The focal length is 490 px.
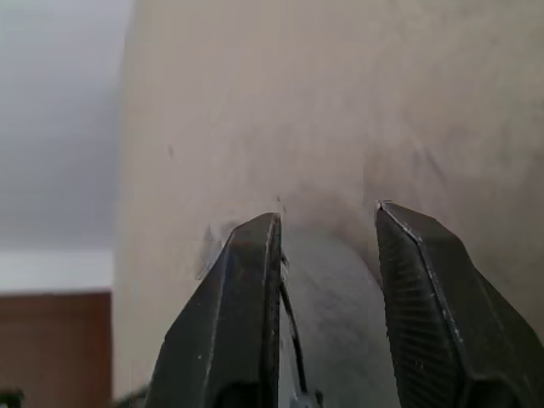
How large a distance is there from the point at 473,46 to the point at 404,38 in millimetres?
24

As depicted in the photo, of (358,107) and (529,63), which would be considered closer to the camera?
(529,63)

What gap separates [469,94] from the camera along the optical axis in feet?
0.33

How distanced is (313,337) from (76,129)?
32.19 inches

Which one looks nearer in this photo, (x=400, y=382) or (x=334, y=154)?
(x=400, y=382)

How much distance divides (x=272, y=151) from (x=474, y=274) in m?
0.13

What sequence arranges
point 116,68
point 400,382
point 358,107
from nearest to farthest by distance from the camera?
point 400,382, point 358,107, point 116,68

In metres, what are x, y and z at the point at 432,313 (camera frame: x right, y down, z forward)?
(0.023, 0.016, 0.068)

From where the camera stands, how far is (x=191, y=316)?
7.0 cm

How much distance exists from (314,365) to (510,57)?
71mm

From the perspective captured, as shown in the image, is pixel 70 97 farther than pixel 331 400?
Yes

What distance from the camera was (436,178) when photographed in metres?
0.11

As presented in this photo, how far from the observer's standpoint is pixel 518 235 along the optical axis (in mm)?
89

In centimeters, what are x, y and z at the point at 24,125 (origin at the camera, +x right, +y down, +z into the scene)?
(-41.6, -13.2, 81.4)

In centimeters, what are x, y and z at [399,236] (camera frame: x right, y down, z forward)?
(2.2, 0.6, 8.3)

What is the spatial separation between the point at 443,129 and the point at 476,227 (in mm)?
23

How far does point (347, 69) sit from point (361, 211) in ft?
0.14

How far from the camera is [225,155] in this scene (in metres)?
0.26

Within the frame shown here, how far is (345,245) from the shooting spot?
0.453ft

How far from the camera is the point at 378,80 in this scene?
12.9cm

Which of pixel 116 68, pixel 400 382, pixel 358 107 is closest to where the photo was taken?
pixel 400 382

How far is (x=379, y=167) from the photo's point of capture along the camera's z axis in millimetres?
130

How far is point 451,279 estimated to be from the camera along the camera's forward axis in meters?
0.07
